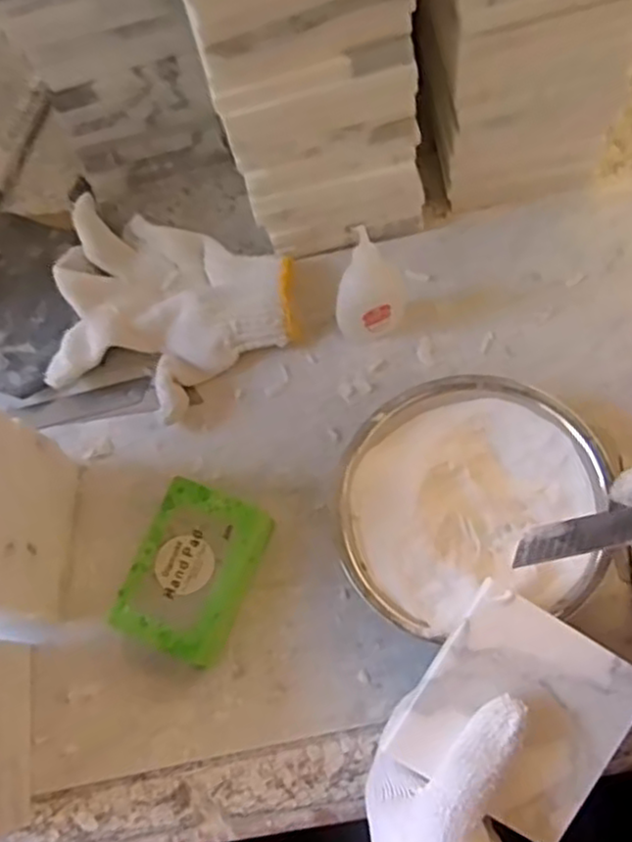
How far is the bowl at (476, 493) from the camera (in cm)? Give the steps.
Edge pixels: (337, 501), (609, 501)
Actual size ≈ 15.3 cm
Size in pixels = 609 - 337 = 272 px
Focal length ≈ 710 px
Depth = focal length · actual size / size in pixels = 710 · 15.3 / 272 = 39.9 cm
